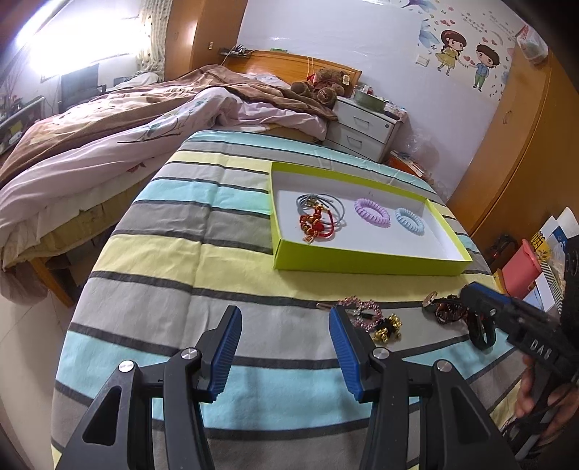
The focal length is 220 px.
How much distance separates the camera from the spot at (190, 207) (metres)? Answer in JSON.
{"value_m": 0.215}

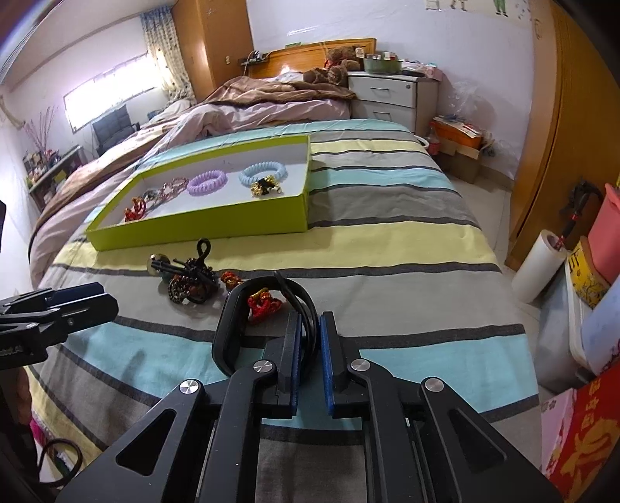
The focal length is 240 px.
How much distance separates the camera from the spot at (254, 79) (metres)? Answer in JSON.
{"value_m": 1.635}

